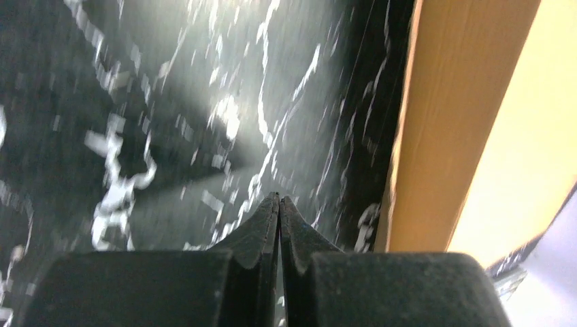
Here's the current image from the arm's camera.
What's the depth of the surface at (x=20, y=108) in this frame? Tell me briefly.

From the lens, the surface at (x=20, y=108) is about 107 millimetres away.

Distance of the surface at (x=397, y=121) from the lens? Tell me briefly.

The distance between the lens and the surface at (x=397, y=121) is 207 millimetres.

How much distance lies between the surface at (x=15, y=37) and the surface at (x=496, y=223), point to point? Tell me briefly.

A string stretched from the surface at (x=15, y=37) to the surface at (x=496, y=223) would measure 294 millimetres.

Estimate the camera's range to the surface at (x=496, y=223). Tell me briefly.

The camera is separated from the surface at (x=496, y=223) by 221 millimetres.

